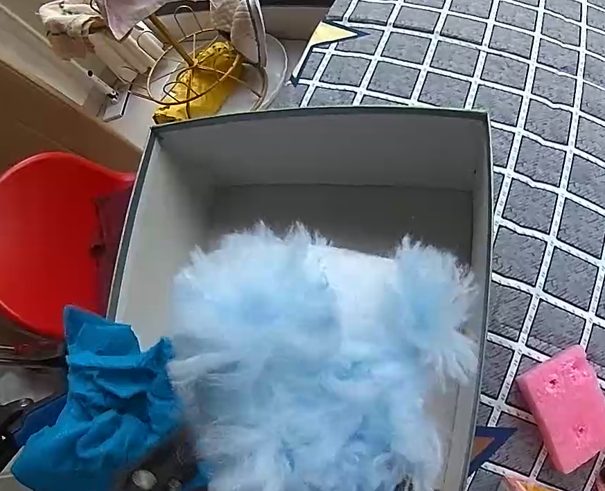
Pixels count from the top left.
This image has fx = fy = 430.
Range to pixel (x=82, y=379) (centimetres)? approximately 13.9 centimetres
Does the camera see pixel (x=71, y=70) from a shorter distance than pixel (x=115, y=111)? yes
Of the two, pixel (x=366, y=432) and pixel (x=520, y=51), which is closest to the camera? pixel (x=366, y=432)
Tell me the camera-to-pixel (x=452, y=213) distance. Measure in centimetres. approximately 28.2 centimetres
